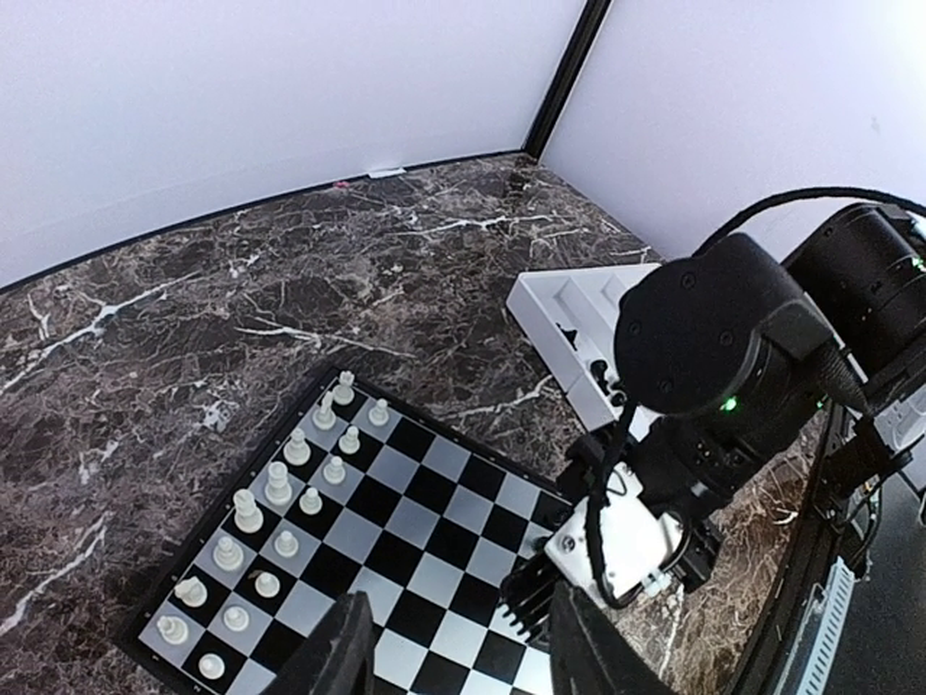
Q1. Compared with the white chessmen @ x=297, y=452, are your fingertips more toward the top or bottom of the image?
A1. bottom

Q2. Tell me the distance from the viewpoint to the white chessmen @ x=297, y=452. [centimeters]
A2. 33.9

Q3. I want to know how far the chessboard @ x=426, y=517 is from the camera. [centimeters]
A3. 34.7

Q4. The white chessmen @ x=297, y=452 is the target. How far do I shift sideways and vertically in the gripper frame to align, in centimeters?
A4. left by 11.4, then down by 11.8

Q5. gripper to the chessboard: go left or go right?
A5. left

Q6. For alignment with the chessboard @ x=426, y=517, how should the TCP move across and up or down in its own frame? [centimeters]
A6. left by 2.2, then down by 16.5

